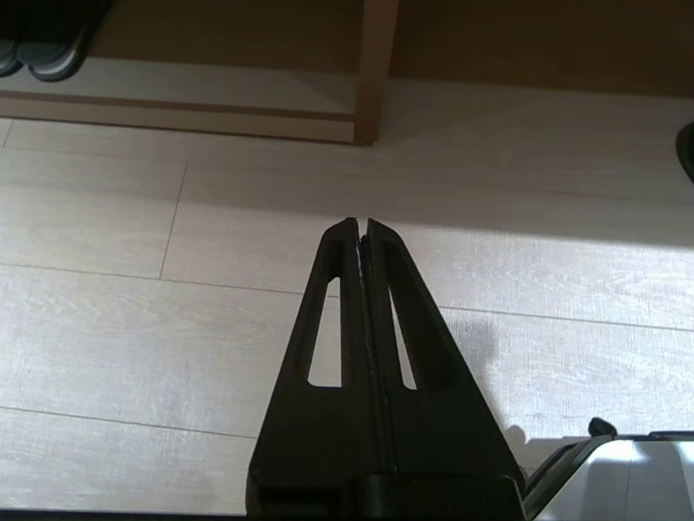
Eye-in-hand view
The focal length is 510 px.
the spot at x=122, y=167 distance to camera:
30.7 inches.
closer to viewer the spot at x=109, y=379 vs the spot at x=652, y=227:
The spot at x=109, y=379.
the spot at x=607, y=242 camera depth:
29.8 inches.
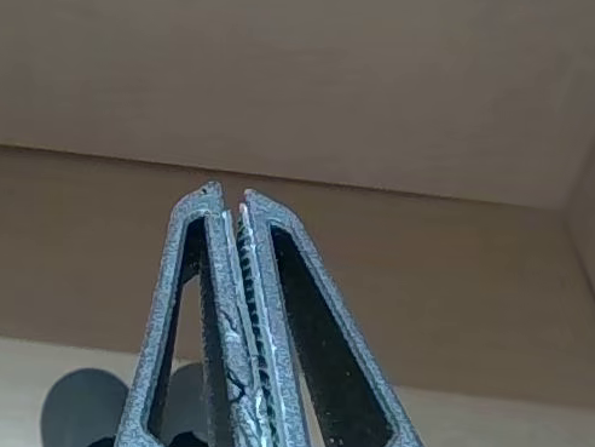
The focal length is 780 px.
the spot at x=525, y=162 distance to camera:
48.1 inches.
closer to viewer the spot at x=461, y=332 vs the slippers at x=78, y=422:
The slippers at x=78, y=422.
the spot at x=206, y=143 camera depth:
47.1 inches.
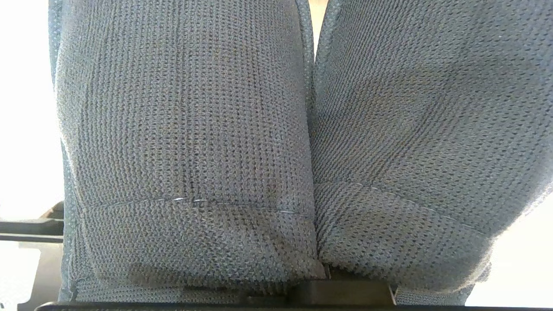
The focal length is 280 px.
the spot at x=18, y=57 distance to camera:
20.5 inches.
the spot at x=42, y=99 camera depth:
20.7 inches.
